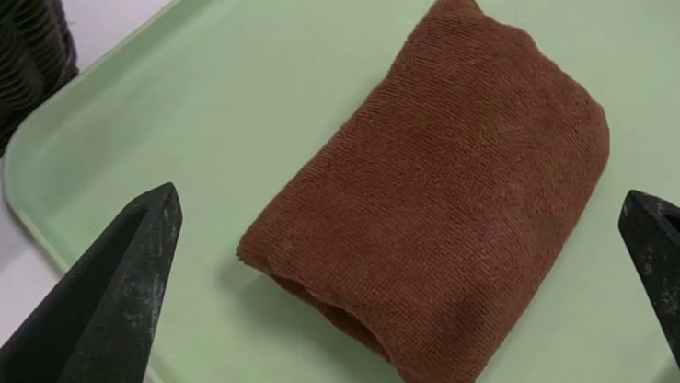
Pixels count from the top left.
How far is the folded brown cloth located at <430, 195> away from pixel <674, 110>? Measure in millimetres. A rough figure will do. Number only. Answer: 133
Check whether the folded brown cloth located at <430, 195> lies at a greater depth than pixel <171, 18>. (Y/N) Answer: N
nearer the camera? pixel <470, 300> or pixel <674, 110> Answer: pixel <470, 300>
